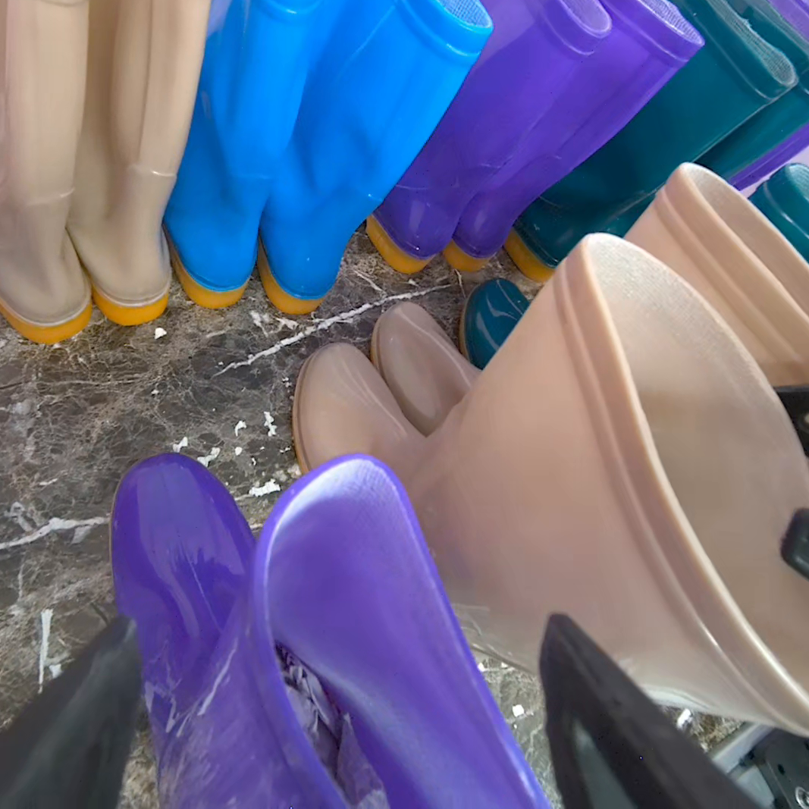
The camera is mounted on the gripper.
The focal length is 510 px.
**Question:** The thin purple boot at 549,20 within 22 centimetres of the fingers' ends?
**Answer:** No

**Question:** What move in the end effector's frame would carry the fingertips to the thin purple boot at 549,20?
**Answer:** 13.6 centimetres to the right, 11.9 centimetres up, 31.9 centimetres forward

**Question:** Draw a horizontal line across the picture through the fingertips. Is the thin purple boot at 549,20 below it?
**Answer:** No

